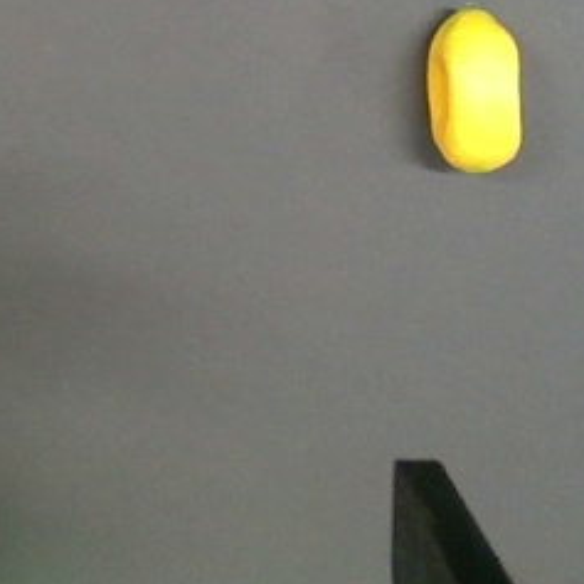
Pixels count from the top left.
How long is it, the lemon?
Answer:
About 0.082 metres.
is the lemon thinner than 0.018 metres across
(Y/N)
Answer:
N.
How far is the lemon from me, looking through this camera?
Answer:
About 0.470 metres.
